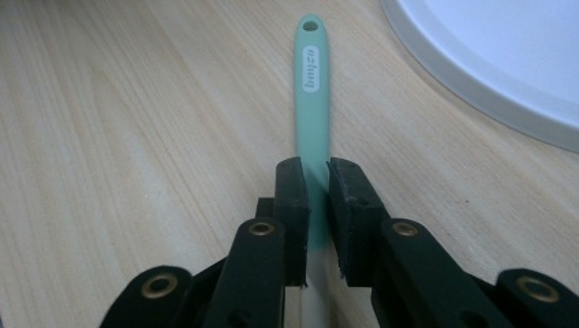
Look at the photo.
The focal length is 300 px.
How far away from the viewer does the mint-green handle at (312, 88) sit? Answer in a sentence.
From the viewpoint of this photo, the mint-green handle at (312, 88) is 12.5 cm away.

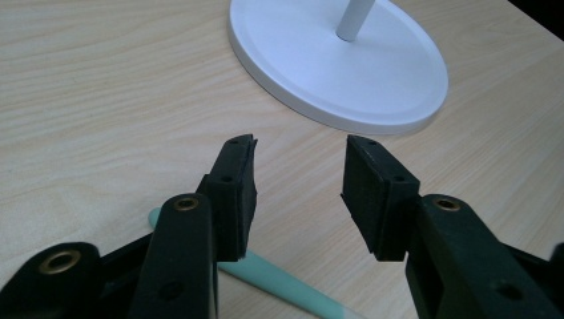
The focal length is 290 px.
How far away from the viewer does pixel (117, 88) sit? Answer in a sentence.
From the viewpoint of this photo, pixel (117, 88) is 18.2 cm away.

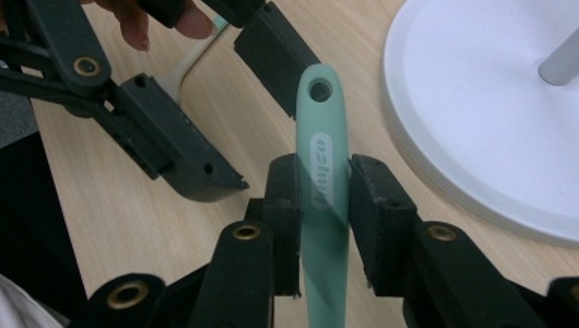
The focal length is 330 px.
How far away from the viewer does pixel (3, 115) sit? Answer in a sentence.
From the viewpoint of this photo, pixel (3, 115) is 102.2 cm away.

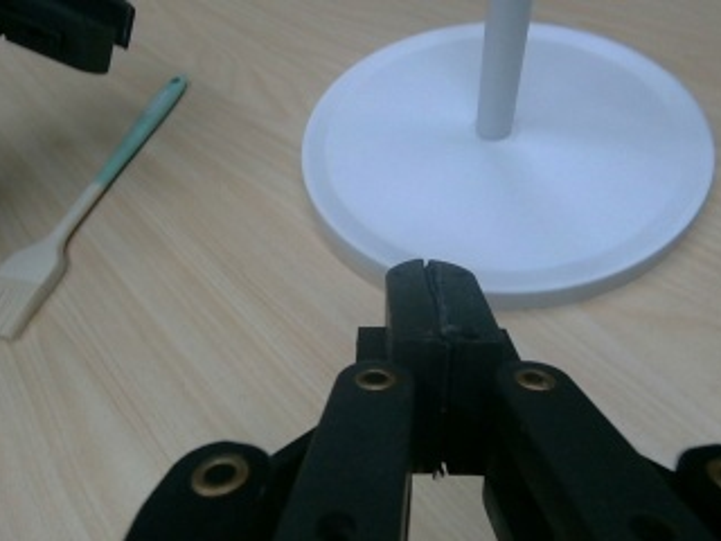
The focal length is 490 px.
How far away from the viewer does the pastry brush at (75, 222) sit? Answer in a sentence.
From the viewpoint of this photo, the pastry brush at (75, 222) is 27.5 cm away.

